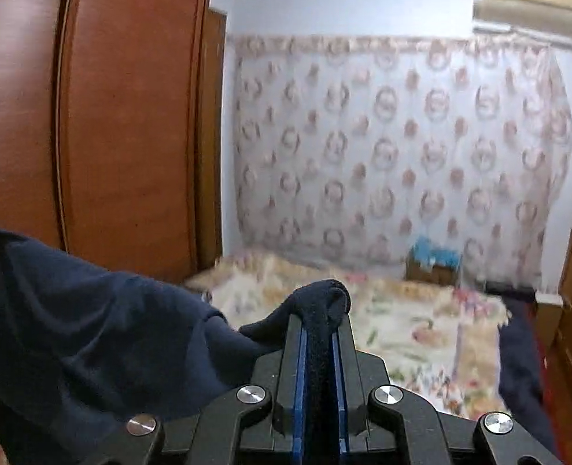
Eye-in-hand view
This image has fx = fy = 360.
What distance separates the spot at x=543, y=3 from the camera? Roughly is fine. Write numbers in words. Four feet.
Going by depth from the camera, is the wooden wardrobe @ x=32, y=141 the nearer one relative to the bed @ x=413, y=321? Yes.
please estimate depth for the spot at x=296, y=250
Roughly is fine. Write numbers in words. Eight feet.
